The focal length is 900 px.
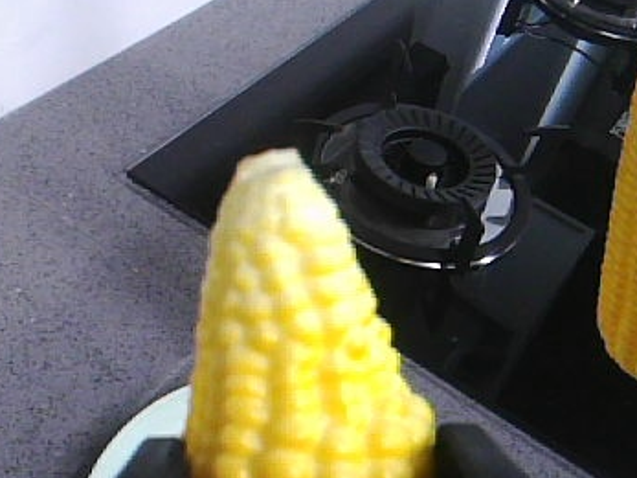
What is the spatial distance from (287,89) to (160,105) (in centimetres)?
10.6

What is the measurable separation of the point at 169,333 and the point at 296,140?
0.204 meters

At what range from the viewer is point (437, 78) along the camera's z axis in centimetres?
79.0

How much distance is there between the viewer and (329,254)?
0.109 m

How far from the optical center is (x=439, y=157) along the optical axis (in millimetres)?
653

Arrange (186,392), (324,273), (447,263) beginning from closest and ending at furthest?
(324,273) → (186,392) → (447,263)

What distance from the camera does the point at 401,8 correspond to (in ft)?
2.820

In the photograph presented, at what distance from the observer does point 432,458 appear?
112mm

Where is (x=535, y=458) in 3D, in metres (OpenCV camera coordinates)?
(0.126, 0.128, 0.527)

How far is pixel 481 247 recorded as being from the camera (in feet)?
2.057

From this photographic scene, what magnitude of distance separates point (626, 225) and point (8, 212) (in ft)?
1.470

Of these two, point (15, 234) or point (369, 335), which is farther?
point (15, 234)

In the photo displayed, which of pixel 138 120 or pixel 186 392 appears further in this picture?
pixel 138 120

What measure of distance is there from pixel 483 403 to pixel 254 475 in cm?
46.2

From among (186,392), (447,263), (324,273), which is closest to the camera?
(324,273)

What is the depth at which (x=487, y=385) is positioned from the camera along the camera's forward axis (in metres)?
0.555

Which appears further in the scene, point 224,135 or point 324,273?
point 224,135

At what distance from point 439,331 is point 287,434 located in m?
0.483

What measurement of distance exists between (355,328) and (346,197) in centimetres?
52.7

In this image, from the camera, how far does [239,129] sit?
685 millimetres

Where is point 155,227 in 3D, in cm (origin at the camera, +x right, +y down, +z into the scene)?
(-10.9, -0.8, 60.3)

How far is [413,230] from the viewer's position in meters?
0.622

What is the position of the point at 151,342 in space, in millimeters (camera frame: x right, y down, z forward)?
(-100, 62, 536)
